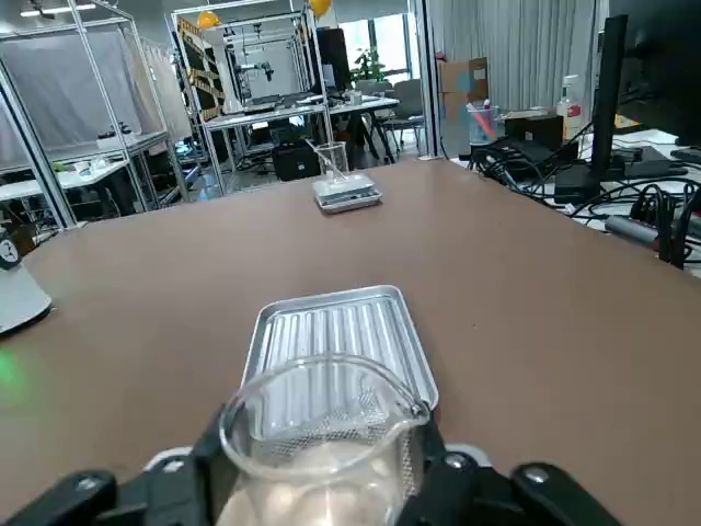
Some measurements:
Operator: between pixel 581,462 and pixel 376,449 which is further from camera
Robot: Pixel 581,462.
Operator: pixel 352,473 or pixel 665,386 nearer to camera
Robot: Pixel 352,473.
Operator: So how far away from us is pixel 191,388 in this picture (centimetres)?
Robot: 48.1 centimetres.
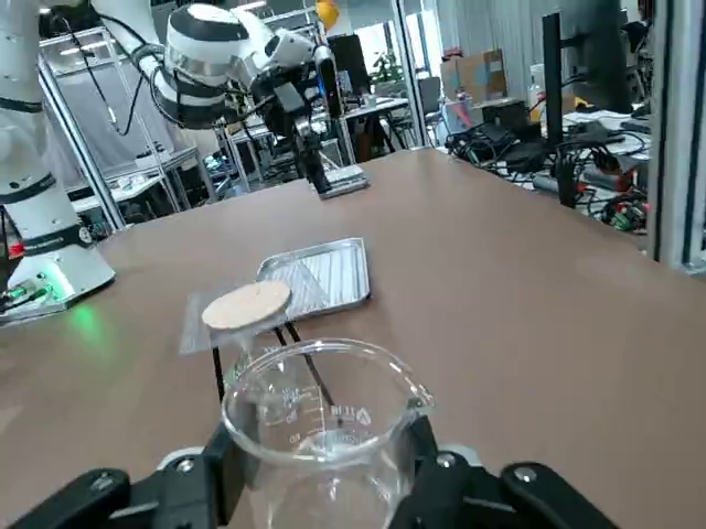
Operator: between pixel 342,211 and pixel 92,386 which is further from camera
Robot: Pixel 342,211.
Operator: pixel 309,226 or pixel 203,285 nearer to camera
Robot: Pixel 203,285.
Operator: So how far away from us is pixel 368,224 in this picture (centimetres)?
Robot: 92.1 centimetres.
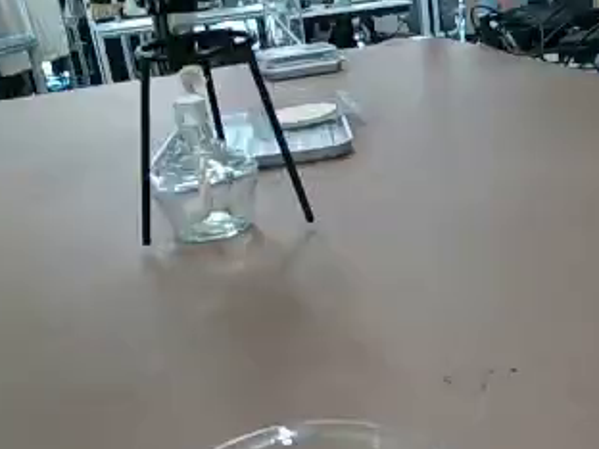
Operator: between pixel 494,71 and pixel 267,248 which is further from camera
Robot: Pixel 494,71.
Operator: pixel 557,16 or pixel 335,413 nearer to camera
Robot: Pixel 335,413.
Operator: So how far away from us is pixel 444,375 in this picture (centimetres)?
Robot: 31.0 centimetres.
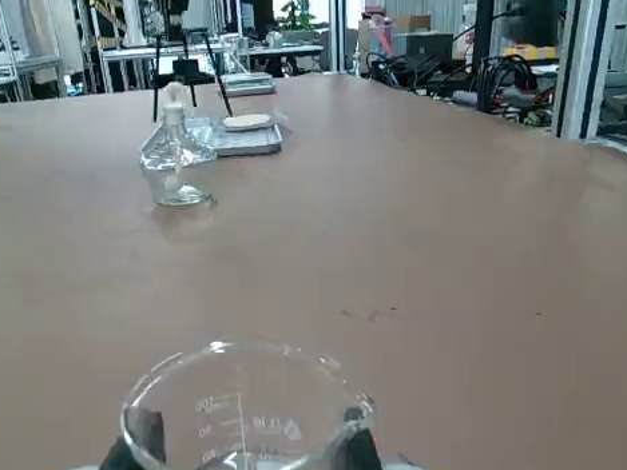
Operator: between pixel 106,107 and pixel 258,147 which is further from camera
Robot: Pixel 106,107.
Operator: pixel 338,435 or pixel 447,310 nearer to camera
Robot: Pixel 338,435.
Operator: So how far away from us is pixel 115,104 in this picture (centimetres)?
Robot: 134.1 centimetres.
